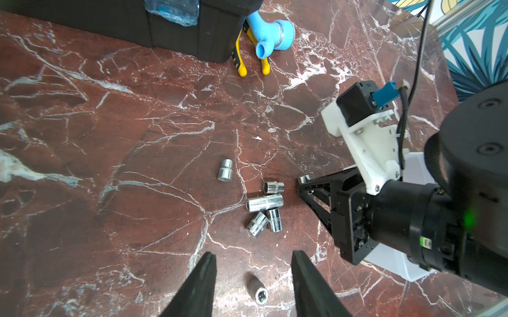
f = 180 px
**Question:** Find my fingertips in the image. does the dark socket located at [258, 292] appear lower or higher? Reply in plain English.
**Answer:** In the image, the dark socket located at [258, 292] appears lower than the fingertips.

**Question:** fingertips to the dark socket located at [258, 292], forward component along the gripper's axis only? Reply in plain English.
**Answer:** 4.7 cm forward.

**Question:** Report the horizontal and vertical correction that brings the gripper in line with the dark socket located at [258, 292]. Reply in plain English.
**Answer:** It needs 0.6 cm to the right and 12.0 cm down.

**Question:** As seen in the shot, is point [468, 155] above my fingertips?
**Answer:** Yes.

